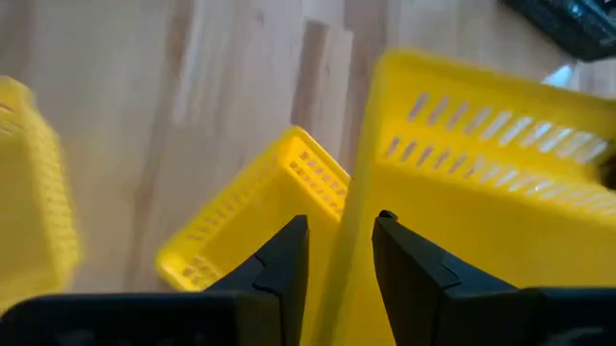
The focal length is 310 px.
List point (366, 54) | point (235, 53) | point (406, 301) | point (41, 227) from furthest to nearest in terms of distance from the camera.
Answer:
1. point (366, 54)
2. point (235, 53)
3. point (41, 227)
4. point (406, 301)

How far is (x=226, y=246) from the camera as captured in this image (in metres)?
0.228

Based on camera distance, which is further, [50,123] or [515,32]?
[515,32]

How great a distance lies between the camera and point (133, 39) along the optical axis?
0.228 metres

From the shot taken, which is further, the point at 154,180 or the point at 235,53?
the point at 235,53

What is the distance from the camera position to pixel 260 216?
23.7cm

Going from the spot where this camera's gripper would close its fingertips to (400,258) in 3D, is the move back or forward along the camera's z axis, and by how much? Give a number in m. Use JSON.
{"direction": "back", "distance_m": 0.030}

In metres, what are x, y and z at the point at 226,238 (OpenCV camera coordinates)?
(-0.063, 0.048, 0.229)

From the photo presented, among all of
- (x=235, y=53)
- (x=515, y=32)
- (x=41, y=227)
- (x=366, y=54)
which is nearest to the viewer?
(x=41, y=227)

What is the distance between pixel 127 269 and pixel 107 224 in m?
0.034

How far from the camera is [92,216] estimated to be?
20.9cm

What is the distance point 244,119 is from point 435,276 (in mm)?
205

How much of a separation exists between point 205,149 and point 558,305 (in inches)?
8.96

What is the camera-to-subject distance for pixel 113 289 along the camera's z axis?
20.8cm

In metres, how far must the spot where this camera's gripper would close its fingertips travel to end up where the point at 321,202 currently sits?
0.136

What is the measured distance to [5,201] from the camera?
0.195 metres

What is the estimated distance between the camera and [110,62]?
222mm

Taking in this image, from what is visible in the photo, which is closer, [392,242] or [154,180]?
[392,242]

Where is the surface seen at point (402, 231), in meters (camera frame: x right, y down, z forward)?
(0.026, 0.017, 0.090)

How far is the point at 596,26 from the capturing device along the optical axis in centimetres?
31.0

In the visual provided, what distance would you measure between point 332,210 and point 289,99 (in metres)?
0.097

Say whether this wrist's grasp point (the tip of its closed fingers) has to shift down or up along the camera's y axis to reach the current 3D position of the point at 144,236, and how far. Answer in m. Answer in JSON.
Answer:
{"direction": "down", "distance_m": 0.025}

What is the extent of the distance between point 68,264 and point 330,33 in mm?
260

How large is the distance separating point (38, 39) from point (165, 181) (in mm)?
128

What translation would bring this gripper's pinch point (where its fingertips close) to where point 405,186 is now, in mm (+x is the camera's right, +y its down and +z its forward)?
(36, -12, 47)

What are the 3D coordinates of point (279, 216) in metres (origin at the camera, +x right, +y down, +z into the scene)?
(-0.025, 0.033, 0.240)

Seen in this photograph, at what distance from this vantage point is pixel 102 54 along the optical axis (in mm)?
222
